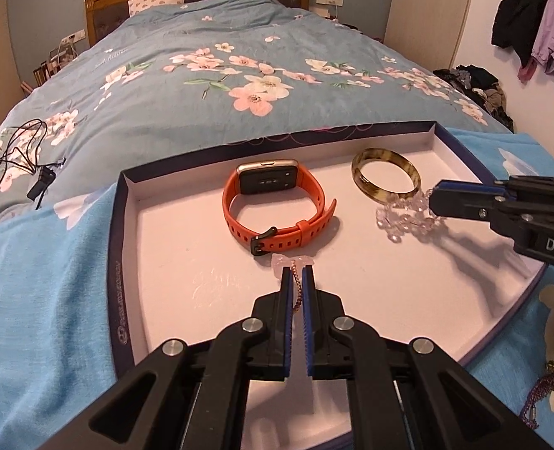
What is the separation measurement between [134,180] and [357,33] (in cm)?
128.4

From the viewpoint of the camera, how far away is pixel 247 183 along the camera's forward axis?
174mm

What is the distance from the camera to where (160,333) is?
124mm

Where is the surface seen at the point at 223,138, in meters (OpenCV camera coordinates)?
(-0.076, -0.122, 0.345)

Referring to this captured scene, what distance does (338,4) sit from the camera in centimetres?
157.2

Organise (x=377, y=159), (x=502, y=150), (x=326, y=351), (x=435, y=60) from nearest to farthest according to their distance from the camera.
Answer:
(x=326, y=351), (x=377, y=159), (x=502, y=150), (x=435, y=60)

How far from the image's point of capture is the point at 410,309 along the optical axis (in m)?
0.134

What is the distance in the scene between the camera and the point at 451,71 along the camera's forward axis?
1.150 metres

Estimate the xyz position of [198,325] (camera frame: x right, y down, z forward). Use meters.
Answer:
(-0.043, 0.055, 0.128)

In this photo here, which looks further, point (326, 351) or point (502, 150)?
point (502, 150)

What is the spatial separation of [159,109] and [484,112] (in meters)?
0.866

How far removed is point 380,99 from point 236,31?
85.9 cm

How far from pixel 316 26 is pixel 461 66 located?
1.009 metres

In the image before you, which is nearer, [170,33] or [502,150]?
[502,150]

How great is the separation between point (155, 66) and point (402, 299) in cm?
62.0

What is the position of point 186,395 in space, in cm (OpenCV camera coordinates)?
(-2.8, 5.2, 6.2)

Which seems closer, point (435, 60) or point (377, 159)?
point (377, 159)

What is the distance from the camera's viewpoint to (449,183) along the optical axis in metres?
0.143

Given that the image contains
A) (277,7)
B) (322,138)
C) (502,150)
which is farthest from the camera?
(277,7)

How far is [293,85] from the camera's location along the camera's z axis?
447 mm

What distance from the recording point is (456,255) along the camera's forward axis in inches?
6.15

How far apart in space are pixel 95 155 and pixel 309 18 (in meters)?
1.498

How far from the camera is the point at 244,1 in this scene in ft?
3.851
